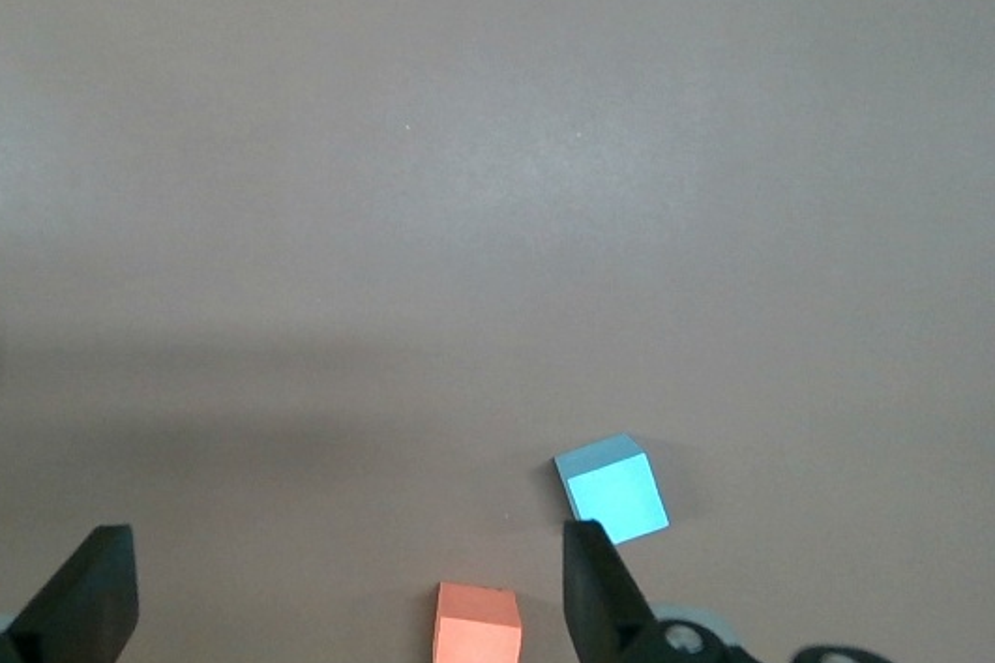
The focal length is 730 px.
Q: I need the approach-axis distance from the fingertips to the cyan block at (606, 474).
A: around 35.7 cm
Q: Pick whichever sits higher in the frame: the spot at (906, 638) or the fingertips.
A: the fingertips
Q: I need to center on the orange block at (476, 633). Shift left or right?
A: right
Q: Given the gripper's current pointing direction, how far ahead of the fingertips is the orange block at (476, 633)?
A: around 35.5 cm
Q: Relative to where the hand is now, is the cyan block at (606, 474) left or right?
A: right
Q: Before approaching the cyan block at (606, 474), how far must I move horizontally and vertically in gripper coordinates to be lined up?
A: 16.7 cm right, then 13.7 cm down
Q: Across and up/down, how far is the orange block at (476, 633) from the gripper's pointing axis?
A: 7.3 cm right, then 26.2 cm down
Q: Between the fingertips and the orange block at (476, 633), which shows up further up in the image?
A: the fingertips
